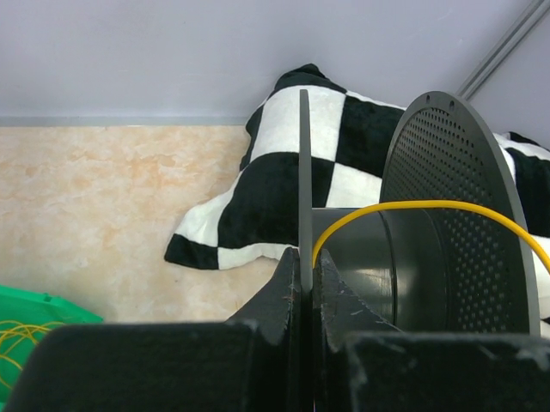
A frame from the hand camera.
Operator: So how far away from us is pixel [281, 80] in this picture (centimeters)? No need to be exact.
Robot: Around 70 centimeters.
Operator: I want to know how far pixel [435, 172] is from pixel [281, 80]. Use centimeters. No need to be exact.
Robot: Roughly 58 centimeters in a straight line.
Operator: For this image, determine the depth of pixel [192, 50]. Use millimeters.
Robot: Roughly 635 millimeters.
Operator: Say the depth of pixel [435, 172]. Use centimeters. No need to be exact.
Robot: The depth is 17 centimeters.
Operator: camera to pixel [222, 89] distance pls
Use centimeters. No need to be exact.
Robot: Estimated at 72 centimeters.
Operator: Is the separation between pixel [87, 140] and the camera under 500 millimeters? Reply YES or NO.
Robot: NO.
